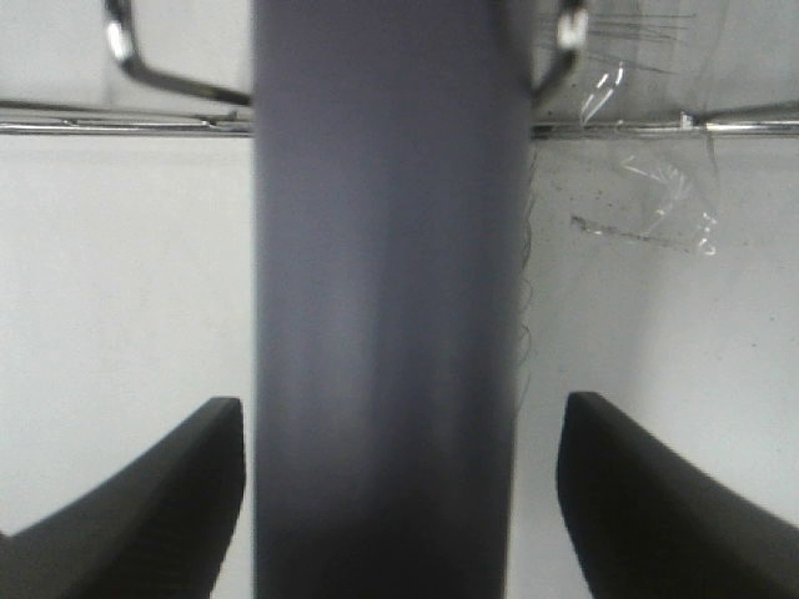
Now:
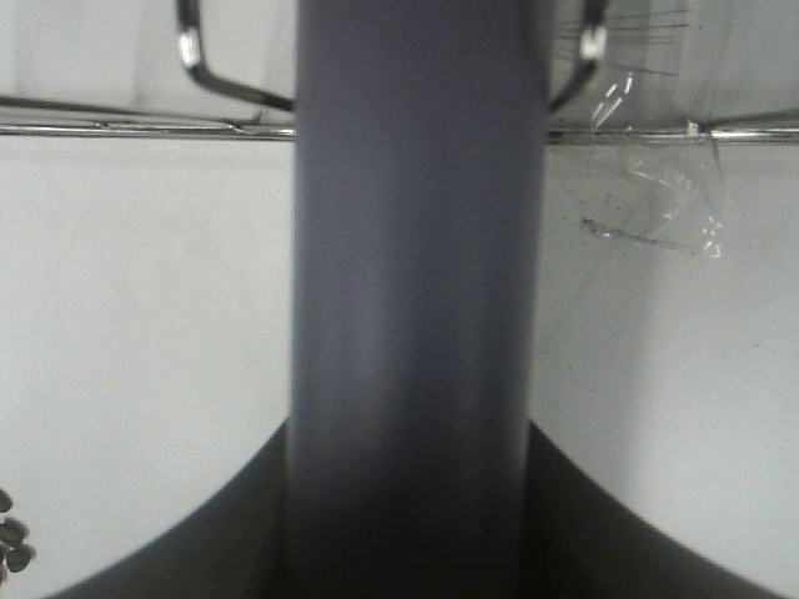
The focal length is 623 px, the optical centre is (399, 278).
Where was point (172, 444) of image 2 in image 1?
hidden
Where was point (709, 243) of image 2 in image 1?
[704, 240]
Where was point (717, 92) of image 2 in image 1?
[712, 83]
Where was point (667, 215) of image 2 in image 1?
[660, 211]
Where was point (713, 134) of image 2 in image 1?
[708, 127]
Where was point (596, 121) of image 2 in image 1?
[585, 114]
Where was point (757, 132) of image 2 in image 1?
[753, 125]
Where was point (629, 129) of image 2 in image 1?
[620, 122]
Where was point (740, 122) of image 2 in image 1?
[736, 115]
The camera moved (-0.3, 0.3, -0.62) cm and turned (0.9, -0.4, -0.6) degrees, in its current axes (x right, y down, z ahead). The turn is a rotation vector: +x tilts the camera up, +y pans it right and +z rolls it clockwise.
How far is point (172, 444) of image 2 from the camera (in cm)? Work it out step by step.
In image 1: hidden, so can't triangulate
Estimated depth: about 20.2 cm
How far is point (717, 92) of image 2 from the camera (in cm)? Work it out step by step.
In image 1: (712, 83)
Lens distortion: small
Corrected for the turn = (712, 83) rotated by (-0.9, 0.4, 0.6) degrees = (718, 96)
Parallax in y = 96 - 92 = 4 px, too small to triangulate
Estimated depth: about 14.7 cm
